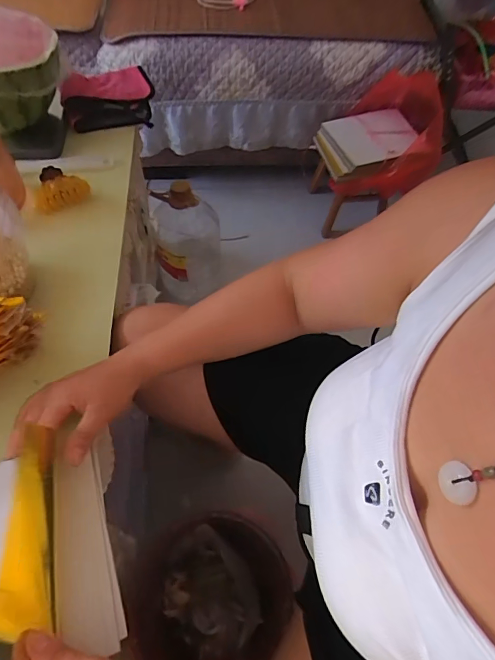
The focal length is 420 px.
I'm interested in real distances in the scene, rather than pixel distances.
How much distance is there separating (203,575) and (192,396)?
34.9 centimetres

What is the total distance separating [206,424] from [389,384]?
0.325 metres

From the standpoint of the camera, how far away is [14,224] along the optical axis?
0.545 meters

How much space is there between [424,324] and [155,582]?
583mm

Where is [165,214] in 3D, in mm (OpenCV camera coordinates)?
(-203, -289, 1047)

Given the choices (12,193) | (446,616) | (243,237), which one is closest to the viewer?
(446,616)

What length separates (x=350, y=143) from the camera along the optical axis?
1186mm

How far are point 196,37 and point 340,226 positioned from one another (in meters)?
0.627

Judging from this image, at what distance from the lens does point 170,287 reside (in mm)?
1218

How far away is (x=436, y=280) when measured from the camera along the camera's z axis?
0.287 meters

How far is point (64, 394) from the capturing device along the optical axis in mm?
433

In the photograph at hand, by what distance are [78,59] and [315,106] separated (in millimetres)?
641

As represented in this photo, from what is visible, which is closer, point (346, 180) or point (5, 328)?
point (5, 328)

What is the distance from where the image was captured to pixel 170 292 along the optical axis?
1223mm

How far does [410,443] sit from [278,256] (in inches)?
41.12

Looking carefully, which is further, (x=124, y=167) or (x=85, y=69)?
(x=85, y=69)

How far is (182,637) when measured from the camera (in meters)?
0.662

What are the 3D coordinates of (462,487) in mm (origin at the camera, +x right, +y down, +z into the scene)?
(124, 91, 243)

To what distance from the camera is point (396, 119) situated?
1157mm

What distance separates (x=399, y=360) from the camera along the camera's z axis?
12.44 inches

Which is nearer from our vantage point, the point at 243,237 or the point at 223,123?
the point at 223,123

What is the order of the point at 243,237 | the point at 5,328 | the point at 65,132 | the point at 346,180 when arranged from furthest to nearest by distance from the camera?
the point at 243,237
the point at 346,180
the point at 65,132
the point at 5,328

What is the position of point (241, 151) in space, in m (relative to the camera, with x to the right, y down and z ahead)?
(-0.018, -0.546, 1.284)
